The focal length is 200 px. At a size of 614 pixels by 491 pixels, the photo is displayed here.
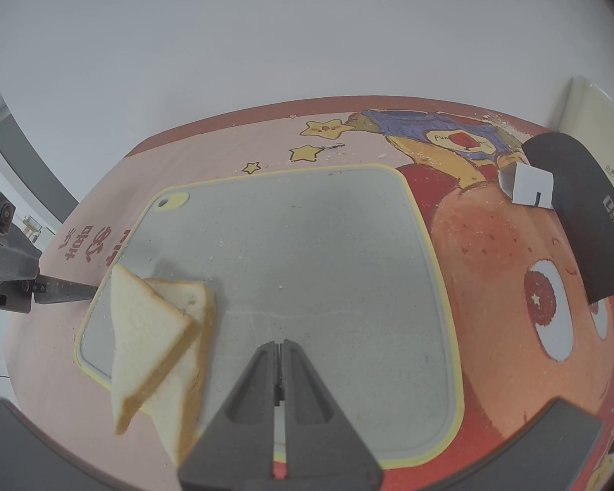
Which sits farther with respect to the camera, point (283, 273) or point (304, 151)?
point (304, 151)

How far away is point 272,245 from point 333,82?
1.151 feet

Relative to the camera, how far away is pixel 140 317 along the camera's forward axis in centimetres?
7.9

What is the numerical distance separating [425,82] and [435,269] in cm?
37.5

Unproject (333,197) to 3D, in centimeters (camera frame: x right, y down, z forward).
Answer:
(2.1, -3.7, 15.4)

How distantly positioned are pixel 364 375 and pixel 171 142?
0.464 meters

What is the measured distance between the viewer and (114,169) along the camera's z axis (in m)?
0.317

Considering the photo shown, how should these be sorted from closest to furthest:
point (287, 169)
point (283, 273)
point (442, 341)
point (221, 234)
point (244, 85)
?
point (442, 341)
point (283, 273)
point (221, 234)
point (287, 169)
point (244, 85)

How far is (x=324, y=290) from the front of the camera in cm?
11.0

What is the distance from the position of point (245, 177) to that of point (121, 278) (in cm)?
14.1

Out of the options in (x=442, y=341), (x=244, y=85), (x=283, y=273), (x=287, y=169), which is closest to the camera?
(x=442, y=341)

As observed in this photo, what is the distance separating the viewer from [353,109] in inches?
10.82

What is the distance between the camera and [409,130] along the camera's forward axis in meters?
0.219

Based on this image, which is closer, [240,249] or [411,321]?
[411,321]

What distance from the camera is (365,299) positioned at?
104 millimetres

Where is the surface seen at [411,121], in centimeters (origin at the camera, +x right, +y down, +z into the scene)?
(14.8, -16.9, 23.7)

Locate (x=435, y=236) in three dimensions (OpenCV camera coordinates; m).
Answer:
(0.087, -0.006, 0.125)

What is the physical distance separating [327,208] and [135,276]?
13.4 centimetres

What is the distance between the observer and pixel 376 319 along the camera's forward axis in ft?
0.318

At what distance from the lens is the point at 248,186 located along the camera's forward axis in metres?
0.177

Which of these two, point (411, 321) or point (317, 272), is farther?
point (317, 272)

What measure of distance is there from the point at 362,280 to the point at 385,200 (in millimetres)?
68

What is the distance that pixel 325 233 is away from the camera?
0.438ft
